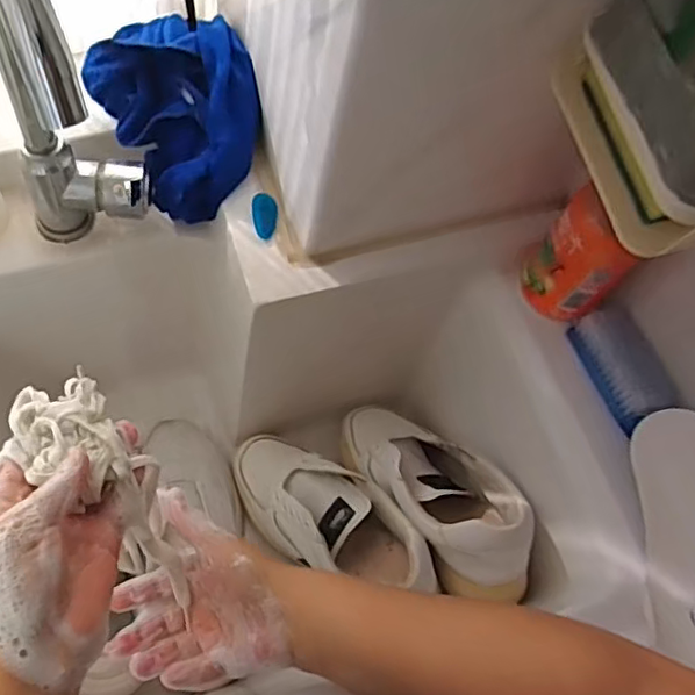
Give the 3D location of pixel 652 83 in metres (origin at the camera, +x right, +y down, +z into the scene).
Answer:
(0.149, -0.129, 0.396)

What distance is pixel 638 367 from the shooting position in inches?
21.47

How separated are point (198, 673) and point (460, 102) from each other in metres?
0.411

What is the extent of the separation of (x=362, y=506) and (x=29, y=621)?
321 millimetres

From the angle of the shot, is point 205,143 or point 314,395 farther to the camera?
point 314,395

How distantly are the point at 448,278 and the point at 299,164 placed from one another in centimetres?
19.3

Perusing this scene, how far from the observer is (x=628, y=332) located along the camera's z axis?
57.0 cm

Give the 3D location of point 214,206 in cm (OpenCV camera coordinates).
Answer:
(-11.1, -11.2, 56.6)

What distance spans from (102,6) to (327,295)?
31.7 cm

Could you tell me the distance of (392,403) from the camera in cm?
71.3

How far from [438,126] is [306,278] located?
136mm

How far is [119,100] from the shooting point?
553 millimetres

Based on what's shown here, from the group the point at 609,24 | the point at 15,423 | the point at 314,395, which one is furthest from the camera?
the point at 314,395

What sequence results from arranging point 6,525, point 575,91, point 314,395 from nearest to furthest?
point 6,525, point 575,91, point 314,395

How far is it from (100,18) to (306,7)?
247 mm

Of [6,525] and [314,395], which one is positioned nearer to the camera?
[6,525]

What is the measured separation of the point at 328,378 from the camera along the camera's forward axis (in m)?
0.718

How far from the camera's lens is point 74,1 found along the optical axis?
22.88 inches

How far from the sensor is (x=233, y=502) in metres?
0.641

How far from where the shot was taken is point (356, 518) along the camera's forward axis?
564 millimetres

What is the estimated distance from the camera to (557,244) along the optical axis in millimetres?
542

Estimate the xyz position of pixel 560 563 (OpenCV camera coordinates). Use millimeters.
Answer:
(165, 172, 551)

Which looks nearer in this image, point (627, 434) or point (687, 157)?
point (687, 157)
